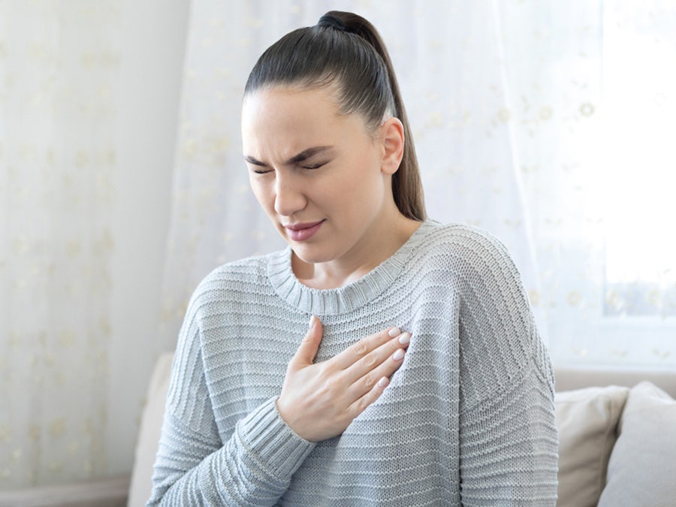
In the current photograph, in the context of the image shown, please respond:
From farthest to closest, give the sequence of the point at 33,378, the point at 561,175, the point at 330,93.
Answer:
the point at 33,378, the point at 561,175, the point at 330,93

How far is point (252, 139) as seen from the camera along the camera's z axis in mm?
1216

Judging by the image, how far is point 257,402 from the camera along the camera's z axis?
1362mm

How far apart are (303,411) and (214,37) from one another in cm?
155

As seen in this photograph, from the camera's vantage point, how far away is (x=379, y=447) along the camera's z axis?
1197 mm

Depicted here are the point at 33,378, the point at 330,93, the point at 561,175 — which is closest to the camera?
the point at 330,93

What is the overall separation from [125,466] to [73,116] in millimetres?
1022

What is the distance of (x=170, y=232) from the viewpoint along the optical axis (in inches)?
98.8

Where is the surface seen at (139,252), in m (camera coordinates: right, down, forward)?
(-0.59, 0.00, 2.60)

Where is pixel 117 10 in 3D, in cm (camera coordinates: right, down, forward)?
(-64, -71, 253)

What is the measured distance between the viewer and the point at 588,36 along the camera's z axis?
1855 mm

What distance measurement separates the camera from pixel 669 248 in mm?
1722

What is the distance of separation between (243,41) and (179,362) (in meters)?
1.28

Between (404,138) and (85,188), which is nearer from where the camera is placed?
(404,138)

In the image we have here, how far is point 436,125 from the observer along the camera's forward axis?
2.06 meters

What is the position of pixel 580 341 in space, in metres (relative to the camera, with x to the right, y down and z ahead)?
(0.52, 0.19, 1.86)

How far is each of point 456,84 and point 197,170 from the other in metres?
0.84

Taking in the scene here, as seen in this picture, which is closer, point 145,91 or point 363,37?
point 363,37

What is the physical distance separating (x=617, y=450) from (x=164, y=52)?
1.83 metres

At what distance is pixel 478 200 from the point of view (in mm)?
2007

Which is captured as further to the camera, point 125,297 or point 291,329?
point 125,297

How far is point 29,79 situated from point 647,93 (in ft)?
5.05

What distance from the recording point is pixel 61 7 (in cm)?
238
